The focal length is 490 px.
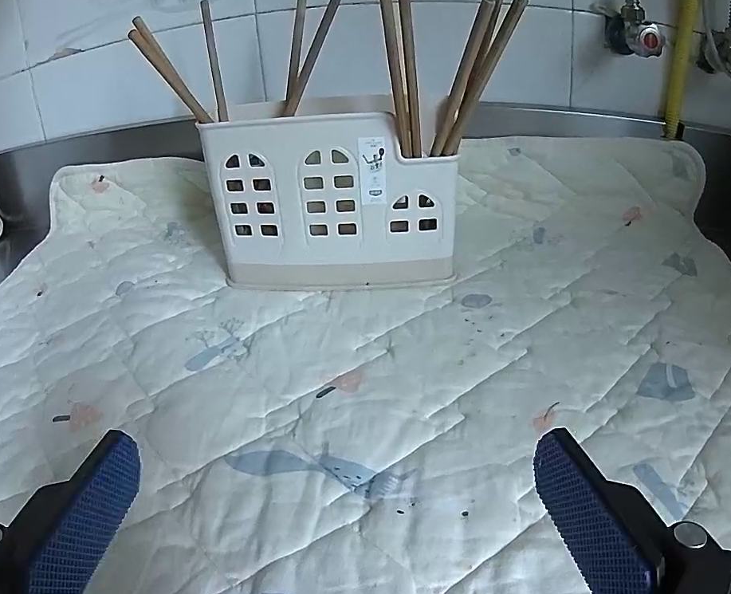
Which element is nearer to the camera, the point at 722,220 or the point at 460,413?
the point at 460,413

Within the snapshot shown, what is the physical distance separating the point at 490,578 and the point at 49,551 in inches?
7.40

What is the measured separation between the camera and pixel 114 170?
1.700 feet

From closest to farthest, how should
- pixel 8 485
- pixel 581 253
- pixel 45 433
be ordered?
pixel 8 485
pixel 45 433
pixel 581 253

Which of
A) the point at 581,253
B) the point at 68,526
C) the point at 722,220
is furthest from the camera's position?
the point at 722,220

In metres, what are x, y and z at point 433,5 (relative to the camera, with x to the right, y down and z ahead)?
(0.072, -0.291, 0.427)

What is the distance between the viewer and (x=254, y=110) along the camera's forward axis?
37.2cm

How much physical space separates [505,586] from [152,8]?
0.599 m

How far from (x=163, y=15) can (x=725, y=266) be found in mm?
650

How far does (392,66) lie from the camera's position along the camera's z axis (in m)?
0.277

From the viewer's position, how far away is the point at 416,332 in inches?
13.49

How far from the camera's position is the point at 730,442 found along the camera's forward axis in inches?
9.05

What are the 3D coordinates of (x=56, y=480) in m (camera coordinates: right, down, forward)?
(-0.182, 0.110, 0.235)

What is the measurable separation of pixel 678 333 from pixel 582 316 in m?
0.080

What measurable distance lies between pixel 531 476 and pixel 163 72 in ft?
1.122

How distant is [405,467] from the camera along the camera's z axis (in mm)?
247

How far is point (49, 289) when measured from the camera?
419mm

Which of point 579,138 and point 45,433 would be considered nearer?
point 45,433

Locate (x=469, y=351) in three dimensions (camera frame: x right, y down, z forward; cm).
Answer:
(7.0, 3.6, 32.4)

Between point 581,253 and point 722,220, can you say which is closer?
point 581,253

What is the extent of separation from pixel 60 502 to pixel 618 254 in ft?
1.526

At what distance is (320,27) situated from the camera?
1.363ft

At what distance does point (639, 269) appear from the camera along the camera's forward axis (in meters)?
0.398
